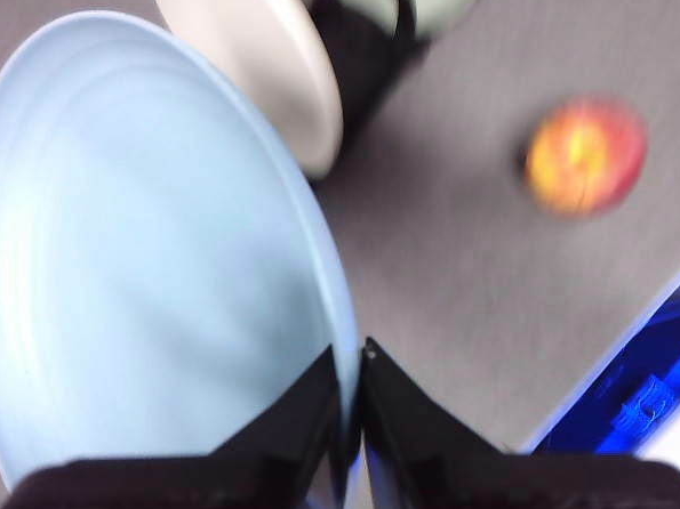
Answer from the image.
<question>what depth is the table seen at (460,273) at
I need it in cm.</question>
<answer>38.2 cm</answer>
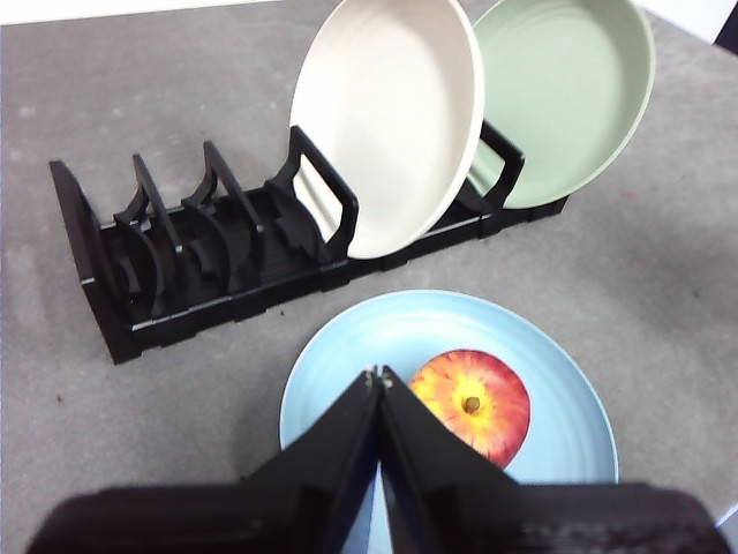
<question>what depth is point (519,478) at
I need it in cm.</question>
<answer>31.6 cm</answer>
